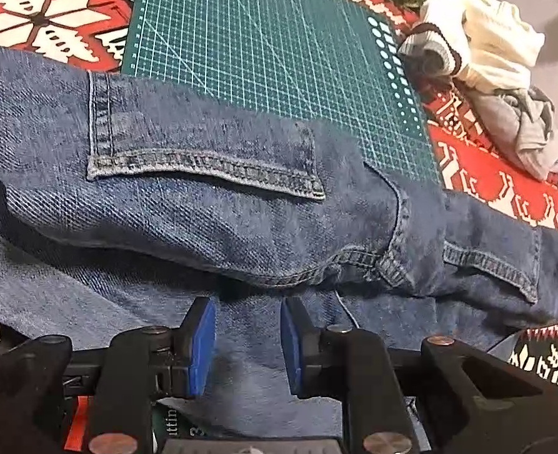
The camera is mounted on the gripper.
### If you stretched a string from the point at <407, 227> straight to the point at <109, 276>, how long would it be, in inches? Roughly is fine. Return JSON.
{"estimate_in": 7}

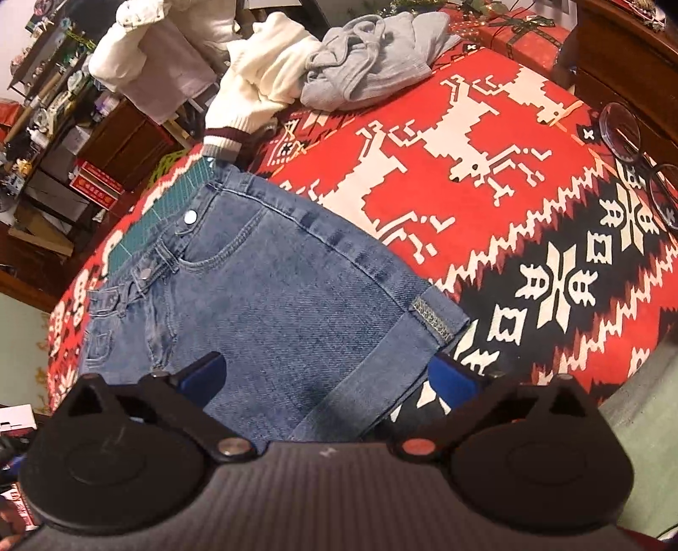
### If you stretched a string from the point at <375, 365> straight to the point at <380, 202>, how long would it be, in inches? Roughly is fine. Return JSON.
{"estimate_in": 5}

